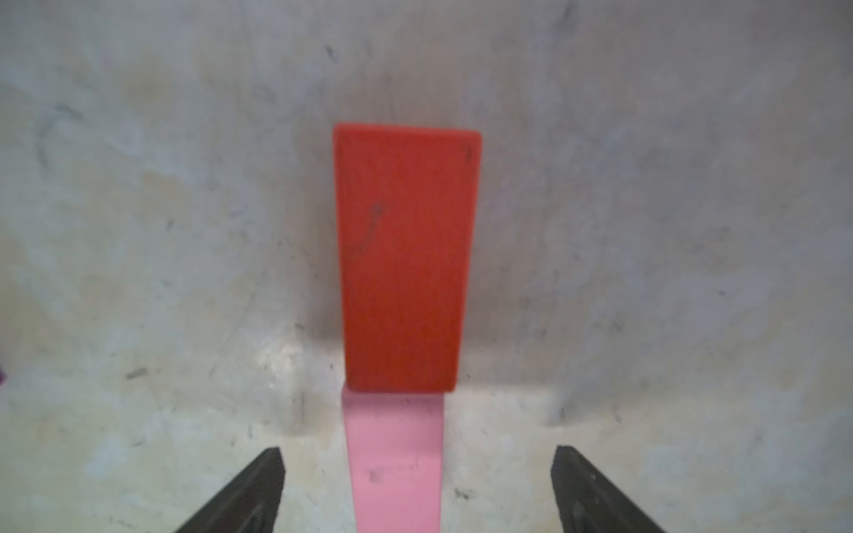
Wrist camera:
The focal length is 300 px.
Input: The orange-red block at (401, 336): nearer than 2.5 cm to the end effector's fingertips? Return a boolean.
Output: False
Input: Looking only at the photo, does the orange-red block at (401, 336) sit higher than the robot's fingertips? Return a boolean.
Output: True
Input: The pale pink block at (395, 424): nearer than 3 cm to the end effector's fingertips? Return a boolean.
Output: True
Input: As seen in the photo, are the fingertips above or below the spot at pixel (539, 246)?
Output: Below
